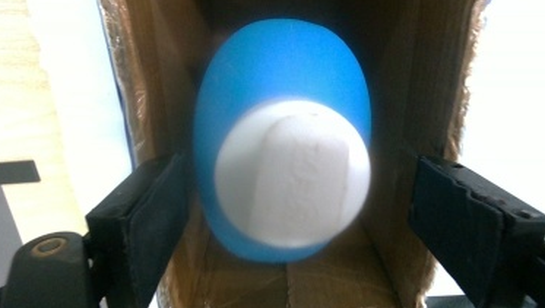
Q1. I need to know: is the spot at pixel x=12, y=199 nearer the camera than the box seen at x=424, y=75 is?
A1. nope

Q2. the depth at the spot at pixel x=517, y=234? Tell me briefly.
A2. 6.1 centimetres, roughly.

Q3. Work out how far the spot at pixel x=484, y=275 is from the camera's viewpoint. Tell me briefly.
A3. The spot at pixel x=484, y=275 sits about 6.7 centimetres away.

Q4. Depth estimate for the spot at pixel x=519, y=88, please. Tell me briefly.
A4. 25.4 centimetres or so.

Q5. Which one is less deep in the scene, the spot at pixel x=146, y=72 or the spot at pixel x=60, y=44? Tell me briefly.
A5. The spot at pixel x=146, y=72 is in front.

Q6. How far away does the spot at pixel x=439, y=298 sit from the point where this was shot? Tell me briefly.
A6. Looks like 45.1 centimetres.

